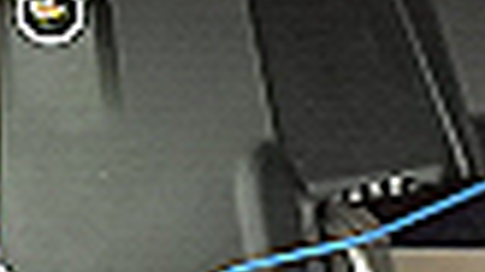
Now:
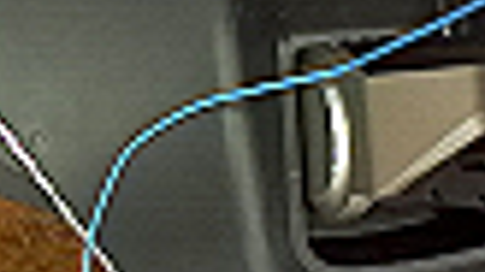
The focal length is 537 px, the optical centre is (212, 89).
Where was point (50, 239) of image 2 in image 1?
hidden
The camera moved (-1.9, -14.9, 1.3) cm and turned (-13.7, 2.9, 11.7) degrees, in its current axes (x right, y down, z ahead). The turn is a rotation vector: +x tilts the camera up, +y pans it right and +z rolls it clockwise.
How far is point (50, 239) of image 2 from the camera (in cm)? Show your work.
In image 1: hidden, so can't triangulate
Estimated depth ~ 66.5 cm
